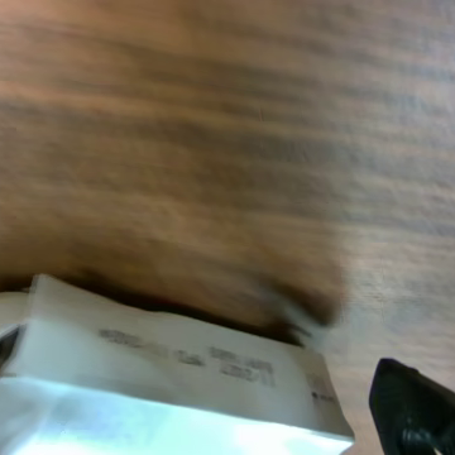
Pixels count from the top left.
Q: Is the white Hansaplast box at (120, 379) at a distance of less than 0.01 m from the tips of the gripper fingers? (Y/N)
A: N
